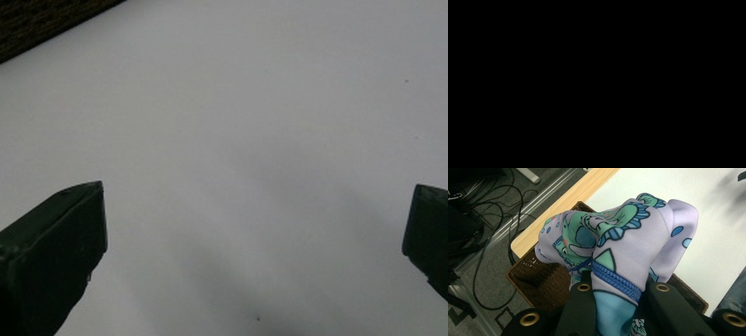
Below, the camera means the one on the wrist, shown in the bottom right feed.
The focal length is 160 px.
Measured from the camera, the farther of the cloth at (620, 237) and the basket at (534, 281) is the basket.
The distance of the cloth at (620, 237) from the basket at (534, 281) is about 45.2 centimeters.
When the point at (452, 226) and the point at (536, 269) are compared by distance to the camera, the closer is the point at (536, 269).
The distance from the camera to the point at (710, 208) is 51.4 centimeters.
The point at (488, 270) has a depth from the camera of 121.9 centimeters.
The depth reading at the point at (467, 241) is 125.3 centimeters.
